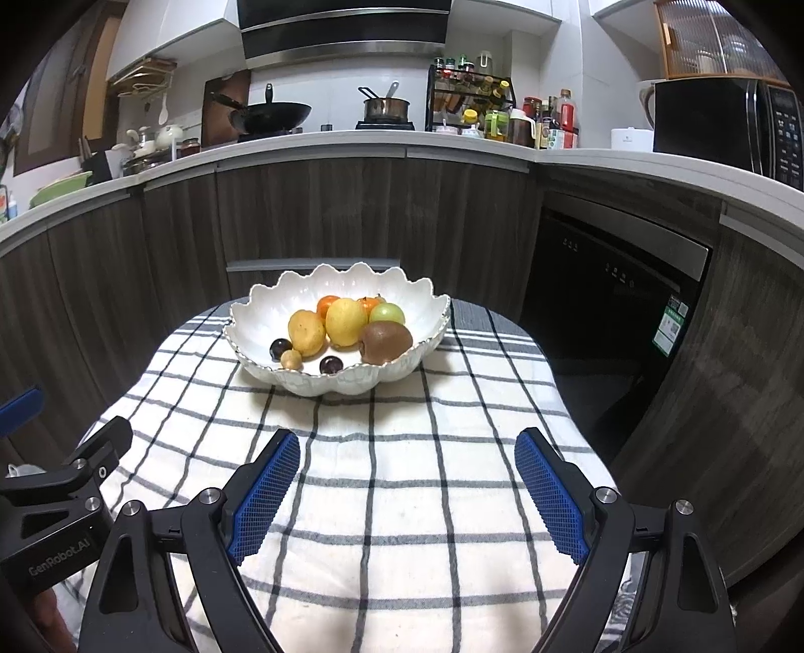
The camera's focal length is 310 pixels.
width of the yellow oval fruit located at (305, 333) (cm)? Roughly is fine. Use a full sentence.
The yellow oval fruit located at (305, 333) is roughly 5 cm across.
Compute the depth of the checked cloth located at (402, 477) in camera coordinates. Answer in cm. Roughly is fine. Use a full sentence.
In camera coordinates, the checked cloth located at (402, 477) has a depth of 25 cm.
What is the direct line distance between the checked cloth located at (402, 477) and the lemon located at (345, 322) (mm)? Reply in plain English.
Straight-line distance, the checked cloth located at (402, 477) to the lemon located at (345, 322): 200 mm.
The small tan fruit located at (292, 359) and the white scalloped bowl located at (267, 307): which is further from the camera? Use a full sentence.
From the camera's viewpoint, the farther of the small tan fruit located at (292, 359) and the white scalloped bowl located at (267, 307) is the white scalloped bowl.
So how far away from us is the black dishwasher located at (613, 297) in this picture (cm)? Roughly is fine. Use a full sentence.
Relative to the camera, the black dishwasher located at (613, 297) sits at a depth of 48 cm.
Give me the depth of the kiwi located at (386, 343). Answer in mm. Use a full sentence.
Measured from the camera, the kiwi located at (386, 343) is 342 mm away.
